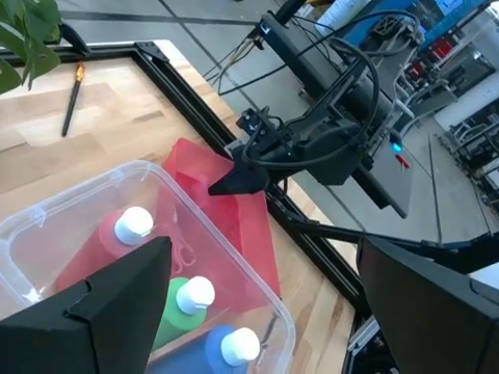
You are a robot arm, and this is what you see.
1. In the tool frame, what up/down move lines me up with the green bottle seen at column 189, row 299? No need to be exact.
For the arm to point straight at the green bottle seen at column 189, row 299, its up/down shift in the gripper's frame is 5 in down.
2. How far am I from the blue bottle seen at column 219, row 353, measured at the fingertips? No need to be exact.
Around 9 in to the blue bottle seen at column 219, row 353.
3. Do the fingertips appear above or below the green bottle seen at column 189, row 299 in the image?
The fingertips appear above the green bottle seen at column 189, row 299 in the image.
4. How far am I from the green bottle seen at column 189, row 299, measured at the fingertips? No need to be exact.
Around 8 in to the green bottle seen at column 189, row 299.
